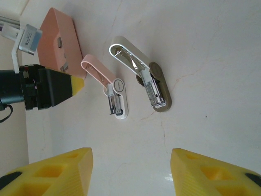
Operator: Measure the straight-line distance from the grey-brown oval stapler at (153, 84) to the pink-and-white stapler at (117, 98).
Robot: 75 millimeters
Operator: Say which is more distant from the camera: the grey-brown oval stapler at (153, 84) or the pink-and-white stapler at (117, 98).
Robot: the pink-and-white stapler
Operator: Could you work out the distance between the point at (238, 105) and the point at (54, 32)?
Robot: 454 millimeters
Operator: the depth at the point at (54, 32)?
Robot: 431 millimeters
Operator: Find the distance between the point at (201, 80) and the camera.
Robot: 185 millimeters
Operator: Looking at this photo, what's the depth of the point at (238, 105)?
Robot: 160 millimeters
